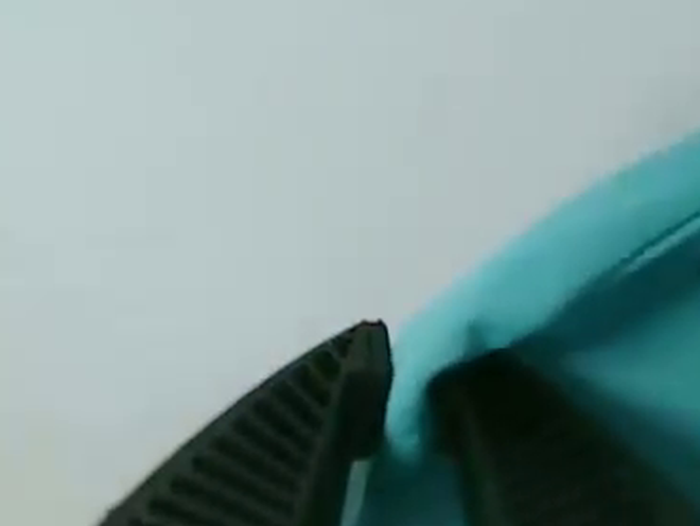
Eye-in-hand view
Estimate depth: the surface at (142,313).
[a] 32.5 cm [b] 51.4 cm [c] 81.2 cm [d] 128.4 cm
b
Is the surface at (549,57) less than 90 cm out from the lens?
[a] No [b] Yes
b
I want to know how far the surface at (402,27) is from the camera.
[a] 42.6 cm [b] 92.1 cm [c] 135.4 cm [d] 62.6 cm
a
Estimate the distance from the camera to the surface at (288,137).
[a] 93.9 cm [b] 22.2 cm [c] 45.7 cm
c
Now find how far the surface at (142,313) is from the surface at (549,57).
[a] 7.4 cm [b] 27.2 cm [c] 14.2 cm
b
Quick sanity check: the surface at (341,76) more than 90 cm out from the camera?
[a] No [b] Yes
a
Report the point-to-point distance between the surface at (288,59) and the surface at (17,70).
[a] 18.9 cm [b] 13.1 cm [c] 9.1 cm
b
depth from camera for the surface at (17,70)
[a] 43.7 cm [b] 74.9 cm
a
